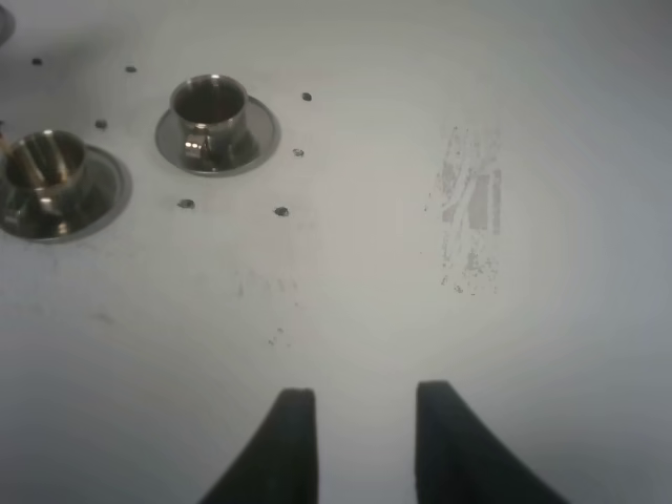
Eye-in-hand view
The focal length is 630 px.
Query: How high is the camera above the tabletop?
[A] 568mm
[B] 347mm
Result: B
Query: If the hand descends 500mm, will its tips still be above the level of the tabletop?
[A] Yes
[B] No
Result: B
